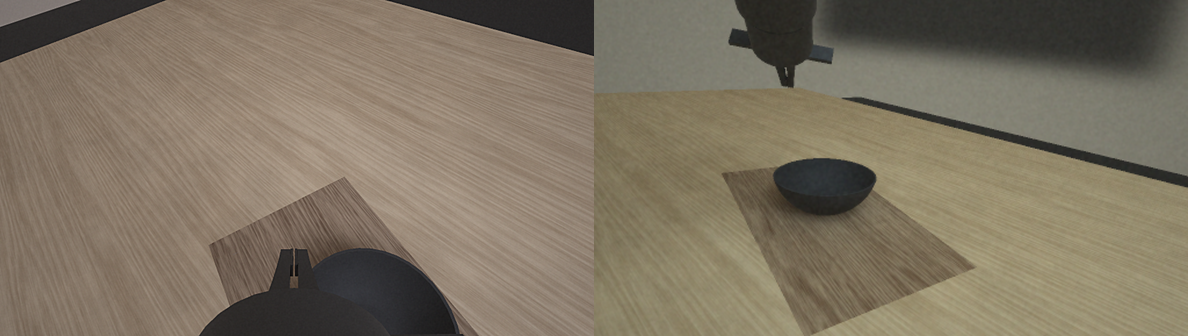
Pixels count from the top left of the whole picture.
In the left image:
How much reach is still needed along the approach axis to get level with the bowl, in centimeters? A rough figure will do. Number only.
11
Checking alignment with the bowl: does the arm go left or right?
right
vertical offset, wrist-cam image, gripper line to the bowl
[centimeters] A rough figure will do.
10 down
